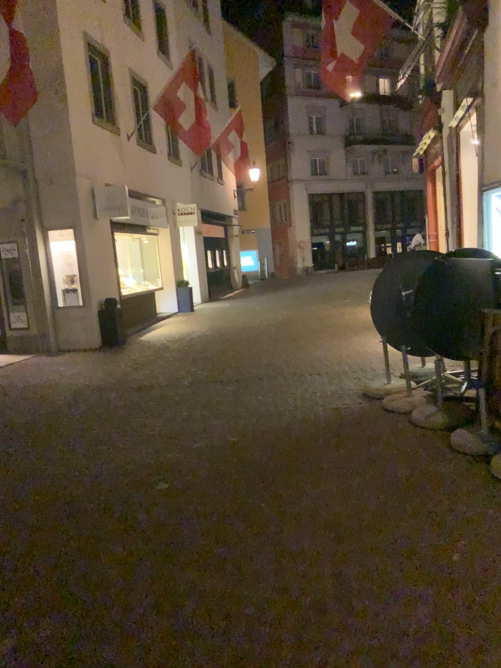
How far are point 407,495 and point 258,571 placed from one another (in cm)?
101

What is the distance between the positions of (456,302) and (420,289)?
1.24 ft

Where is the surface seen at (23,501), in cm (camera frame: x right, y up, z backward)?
(-154, -119, -380)

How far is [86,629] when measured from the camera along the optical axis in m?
2.38

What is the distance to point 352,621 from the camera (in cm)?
217

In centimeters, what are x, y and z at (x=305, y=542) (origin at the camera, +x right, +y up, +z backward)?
(28, -108, -277)

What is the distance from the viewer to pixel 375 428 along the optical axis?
4.27 m

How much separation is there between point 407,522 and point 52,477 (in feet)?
8.63

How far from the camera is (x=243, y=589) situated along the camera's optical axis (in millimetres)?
2467

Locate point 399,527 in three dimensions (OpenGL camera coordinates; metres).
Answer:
(0.75, -1.00, -2.79)

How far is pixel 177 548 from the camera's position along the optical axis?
2.90 meters

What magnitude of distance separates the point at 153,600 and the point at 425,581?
119 cm

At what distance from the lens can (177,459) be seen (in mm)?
4207

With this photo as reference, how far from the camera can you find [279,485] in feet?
11.4

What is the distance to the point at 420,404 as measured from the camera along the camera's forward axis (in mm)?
4570

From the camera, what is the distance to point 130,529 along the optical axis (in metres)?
3.19

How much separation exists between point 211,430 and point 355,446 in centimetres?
134
